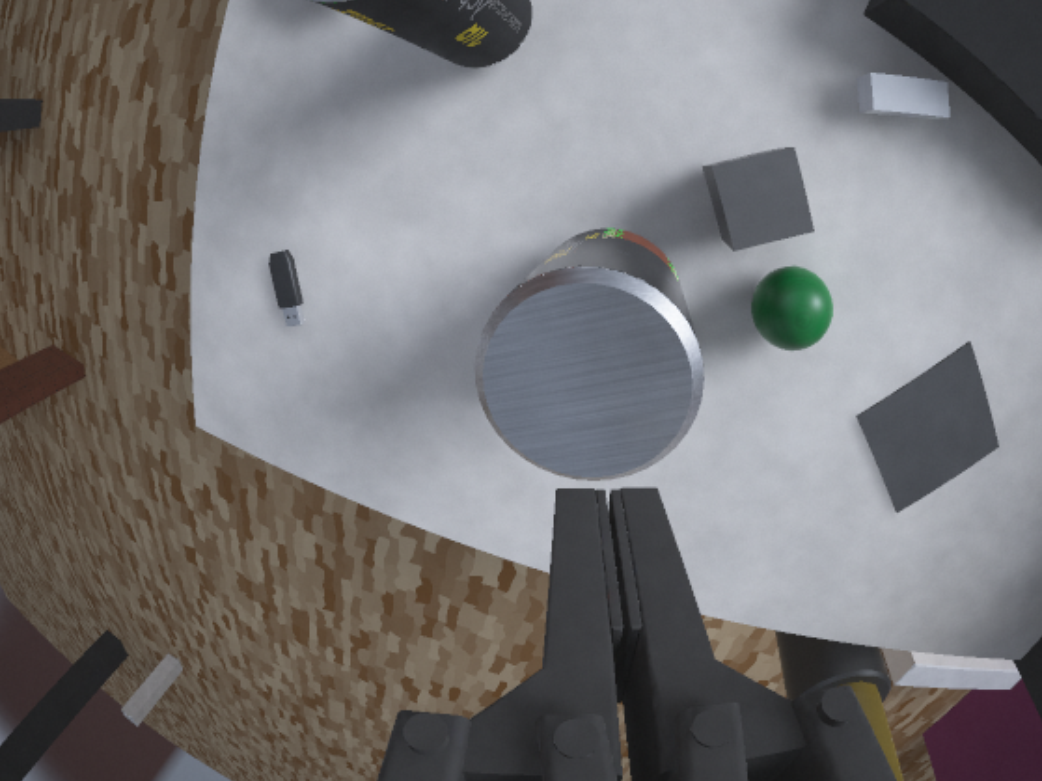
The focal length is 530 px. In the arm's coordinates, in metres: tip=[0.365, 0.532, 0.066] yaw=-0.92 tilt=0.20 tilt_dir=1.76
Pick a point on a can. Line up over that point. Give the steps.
Can: pixel (593, 360)
Going straight down, the gripper lands at: (623, 372)
Error right in the image ≈ -0.009 m
Error up in the image ≈ 0.003 m
Image right, in the arm's axes = (cos(yaw), sin(yaw)) = (cos(-0.92), sin(-0.92)) = (0.606, -0.796)
Image up, in the arm's axes = (-sin(yaw), cos(yaw)) = (0.796, 0.606)
Move = error right · image right + error up · image up = -0.009 · (0.606, -0.796) + 0.003 · (0.796, 0.606) = (-0.003, 0.009) m
New position = tip + move = (0.365, 0.532) + (-0.003, 0.009) = (0.362, 0.541) m
Length of the move = √((-0.003)² + 0.009²) = 0.009 m
Lined up before the move (within 0.02 m)? 0.009 < 0.02, so yes
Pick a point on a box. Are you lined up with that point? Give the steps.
Box: pixel (1018, 54)
Going straight down, the gripper lands at: (623, 372)
Error right in the image ≈ 0.183 m
Error up in the image ≈ 0.142 m
Image right, in the arm's axes = (cos(yaw), sin(yaw)) = (cos(-0.92), sin(-0.92)) = (0.606, -0.796)
Image up, in the arm's axes = (-sin(yaw), cos(yaw)) = (0.796, 0.606)
Move = error right · image right + error up · image up = 0.183 · (0.606, -0.796) + 0.142 · (0.796, 0.606) = (0.224, -0.060) m
New position = tip + move = (0.365, 0.532) + (0.224, -0.060) = (0.589, 0.472) m
Length of the move = √(0.224² + (-0.060)²) = 0.232 m
Lined up (within 0.02 m)? 0.232 ≥ 0.02, so no
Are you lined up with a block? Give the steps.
Block: pixel (759, 198)
Going straight down, the gripper lands at: (623, 372)
Error right in the image ≈ 0.052 m
Error up in the image ≈ 0.052 m
Image right, in the arm's axes = (cos(yaw), sin(yaw)) = (cos(-0.92), sin(-0.92)) = (0.606, -0.796)
Image up, in the arm's axes = (-sin(yaw), cos(yaw)) = (0.796, 0.606)
Move = error right · image right + error up · image up = 0.052 · (0.606, -0.796) + 0.052 · (0.796, 0.606) = (0.073, -0.010) m
New position = tip + move = (0.365, 0.532) + (0.073, -0.010) = (0.438, 0.522) m
Length of the move = √(0.073² + (-0.010)²) = 0.074 m
Lined up (within 0.02 m)? 0.074 ≥ 0.02, so no
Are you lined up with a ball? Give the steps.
Ball: pixel (793, 308)
Going straight down, the gripper lands at: (623, 372)
Error right in the image ≈ 0.072 m
Error up in the image ≈ 0.007 m
Image right, in the arm's axes = (cos(yaw), sin(yaw)) = (cos(-0.92), sin(-0.92)) = (0.606, -0.796)
Image up, in the arm's axes = (-sin(yaw), cos(yaw)) = (0.796, 0.606)
Move = error right · image right + error up · image up = 0.072 · (0.606, -0.796) + 0.007 · (0.796, 0.606) = (0.049, -0.053) m
New position = tip + move = (0.365, 0.532) + (0.049, -0.053) = (0.414, 0.479) m
Length of the move = √(0.049² + (-0.053)²) = 0.072 m
Lined up (within 0.02 m)? 0.072 ≥ 0.02, so no
